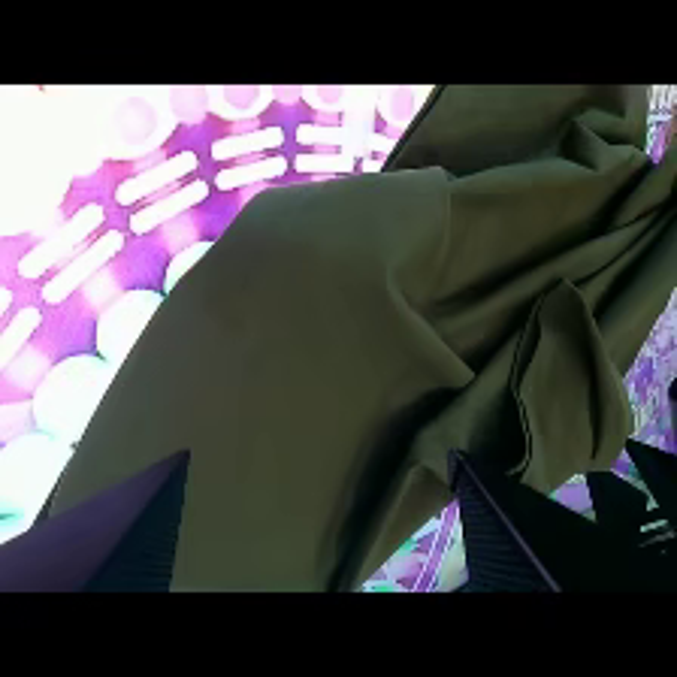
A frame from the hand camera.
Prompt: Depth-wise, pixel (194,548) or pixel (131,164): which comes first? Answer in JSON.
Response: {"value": "pixel (131,164)"}

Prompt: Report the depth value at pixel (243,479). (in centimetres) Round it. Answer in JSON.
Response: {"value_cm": 35}

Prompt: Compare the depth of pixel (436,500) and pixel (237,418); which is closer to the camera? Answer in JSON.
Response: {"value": "pixel (237,418)"}

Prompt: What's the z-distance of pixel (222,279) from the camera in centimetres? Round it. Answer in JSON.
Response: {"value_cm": 30}

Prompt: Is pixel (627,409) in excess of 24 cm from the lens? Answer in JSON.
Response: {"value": true}

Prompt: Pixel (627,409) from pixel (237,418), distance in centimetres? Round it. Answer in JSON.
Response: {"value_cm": 25}

